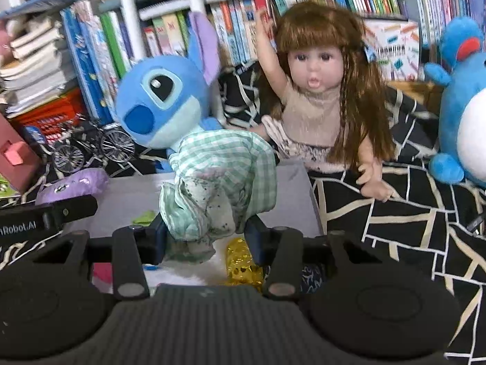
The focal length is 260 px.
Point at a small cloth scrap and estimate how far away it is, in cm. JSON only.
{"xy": [224, 181], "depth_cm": 14.4}
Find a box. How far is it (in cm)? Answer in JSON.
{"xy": [394, 41], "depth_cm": 29.6}
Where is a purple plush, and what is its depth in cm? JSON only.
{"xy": [86, 181], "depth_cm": 22.2}
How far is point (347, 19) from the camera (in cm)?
22.6
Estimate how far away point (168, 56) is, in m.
0.327
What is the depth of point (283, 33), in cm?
25.7
